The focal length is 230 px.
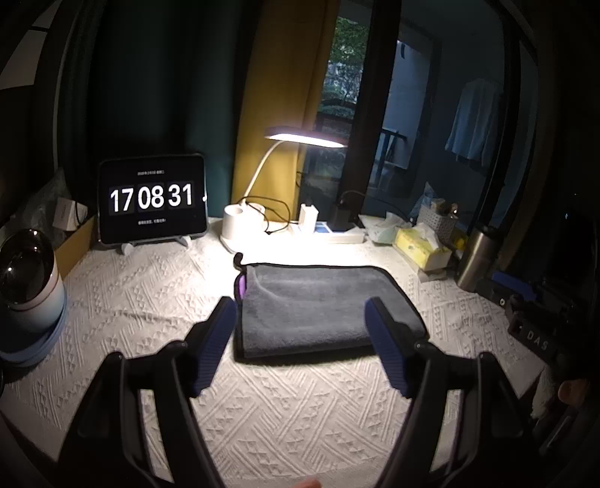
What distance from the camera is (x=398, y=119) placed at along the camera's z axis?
218.1cm

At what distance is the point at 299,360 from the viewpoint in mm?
272

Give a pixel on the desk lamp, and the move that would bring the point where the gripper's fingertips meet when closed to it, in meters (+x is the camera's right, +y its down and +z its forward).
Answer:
(304, 137), offset (0.009, -0.183, 0.173)

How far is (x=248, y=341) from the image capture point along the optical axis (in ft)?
0.869

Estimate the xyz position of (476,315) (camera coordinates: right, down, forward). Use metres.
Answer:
(0.392, 0.161, 0.373)

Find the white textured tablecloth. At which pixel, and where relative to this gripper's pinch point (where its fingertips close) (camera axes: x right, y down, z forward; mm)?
(150, 300), offset (-230, 57, 165)

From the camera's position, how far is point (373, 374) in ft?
0.861

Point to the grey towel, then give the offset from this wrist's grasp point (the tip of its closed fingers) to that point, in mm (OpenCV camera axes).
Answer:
(319, 304), offset (34, 65, 227)

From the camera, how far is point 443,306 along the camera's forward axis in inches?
15.77

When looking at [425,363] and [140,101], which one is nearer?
[425,363]

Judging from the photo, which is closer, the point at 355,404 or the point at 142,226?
the point at 355,404

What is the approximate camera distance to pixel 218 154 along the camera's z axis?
0.476 metres

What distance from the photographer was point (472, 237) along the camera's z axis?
0.430m

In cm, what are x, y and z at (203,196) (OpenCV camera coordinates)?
(-20.9, -10.0, 47.0)

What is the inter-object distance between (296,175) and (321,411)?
466 millimetres

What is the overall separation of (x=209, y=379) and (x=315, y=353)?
0.240 m

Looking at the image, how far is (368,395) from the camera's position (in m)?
0.233

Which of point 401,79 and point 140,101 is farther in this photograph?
point 401,79

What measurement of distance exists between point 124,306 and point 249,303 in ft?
0.666

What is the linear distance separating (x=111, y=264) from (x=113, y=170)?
0.198m
